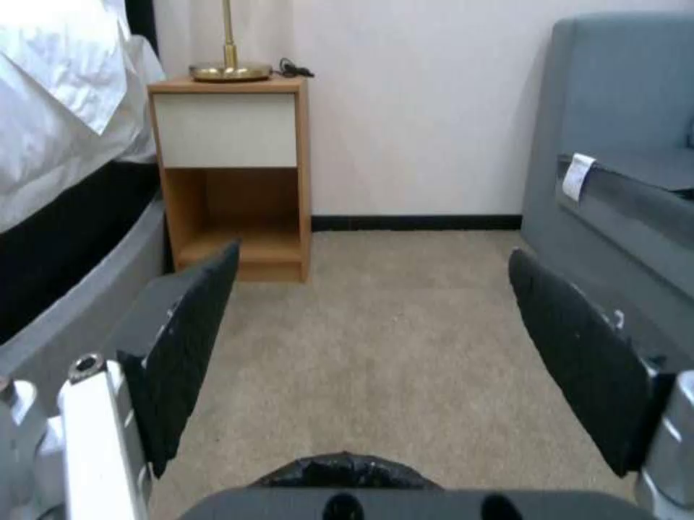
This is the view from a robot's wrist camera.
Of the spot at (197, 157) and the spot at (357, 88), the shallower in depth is the spot at (197, 157).
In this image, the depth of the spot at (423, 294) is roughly 104 cm.
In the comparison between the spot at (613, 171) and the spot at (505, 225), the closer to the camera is the spot at (613, 171).
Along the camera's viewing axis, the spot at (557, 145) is 113 cm out.
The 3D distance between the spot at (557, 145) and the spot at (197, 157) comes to 111 cm.
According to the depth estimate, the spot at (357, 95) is 123 cm from the camera.
